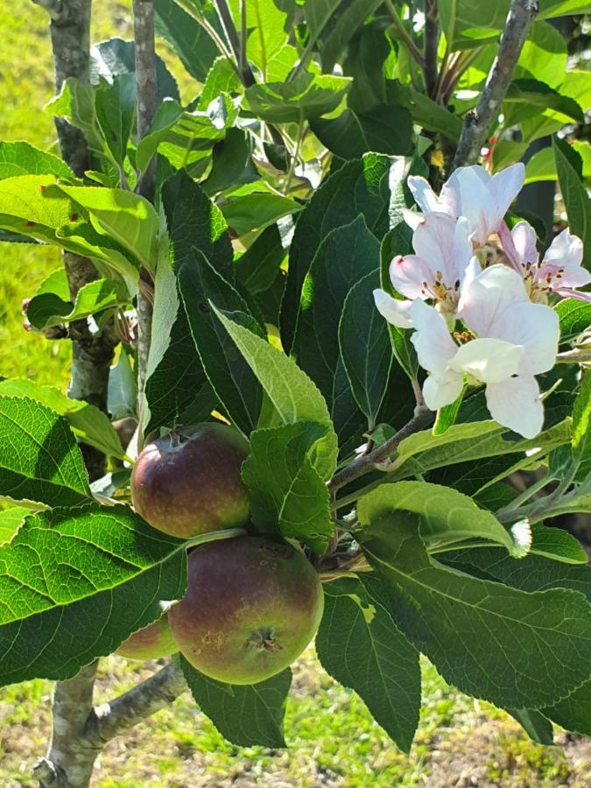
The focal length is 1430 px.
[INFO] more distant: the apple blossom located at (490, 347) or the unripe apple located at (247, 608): unripe apple
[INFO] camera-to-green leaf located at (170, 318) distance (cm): 47.1
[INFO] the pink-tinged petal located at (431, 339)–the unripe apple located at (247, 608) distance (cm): 11.8
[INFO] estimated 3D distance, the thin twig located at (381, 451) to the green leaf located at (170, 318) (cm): 8.3
